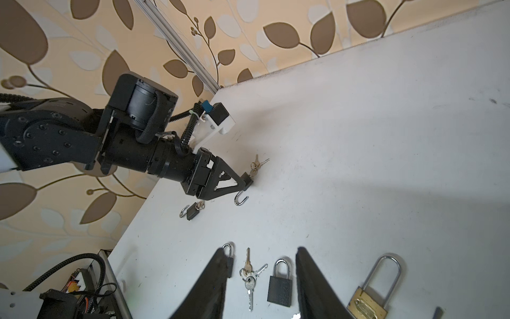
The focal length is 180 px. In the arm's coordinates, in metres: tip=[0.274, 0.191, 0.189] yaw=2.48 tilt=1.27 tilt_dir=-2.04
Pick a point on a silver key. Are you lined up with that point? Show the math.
Silver key: at (250, 281)
Spot straight below the gripper: (339, 297)
Gap right in the picture ≈ -0.125 m
Gap up in the picture ≈ 0.026 m
Picture right, in the arm's axes = (cos(yaw), sin(yaw)) = (cos(2.48), sin(2.48)) = (-0.789, 0.614)
Picture up, in the arm's axes = (-sin(yaw), cos(yaw)) = (-0.614, -0.789)
Move = gap right * picture right + gap up * picture up = -0.125 * (-0.789, 0.614) + 0.026 * (-0.614, -0.789) = (0.083, -0.097) m
Target = tip + move = (0.274, 0.191) + (0.083, -0.097) = (0.357, 0.094) m
Length of the move = sqrt(0.083^2 + (-0.097)^2) = 0.128 m
Lined up (within 0.02 m)? 0.128 >= 0.02, so no
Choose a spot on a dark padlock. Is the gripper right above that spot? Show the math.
Dark padlock: at (227, 245)
Spot straight below the gripper: (339, 297)
Gap right in the picture ≈ -0.178 m
Gap up in the picture ≈ 0.084 m
Picture right, in the arm's axes = (cos(yaw), sin(yaw)) = (cos(2.48), sin(2.48)) = (-0.789, 0.614)
Picture up, in the arm's axes = (-sin(yaw), cos(yaw)) = (-0.614, -0.789)
Move = gap right * picture right + gap up * picture up = -0.178 * (-0.789, 0.614) + 0.084 * (-0.614, -0.789) = (0.089, -0.176) m
Target = tip + move = (0.274, 0.191) + (0.089, -0.176) = (0.363, 0.015) m
Length of the move = sqrt(0.089^2 + (-0.176)^2) = 0.197 m
Lined up (within 0.02 m)? 0.197 >= 0.02, so no
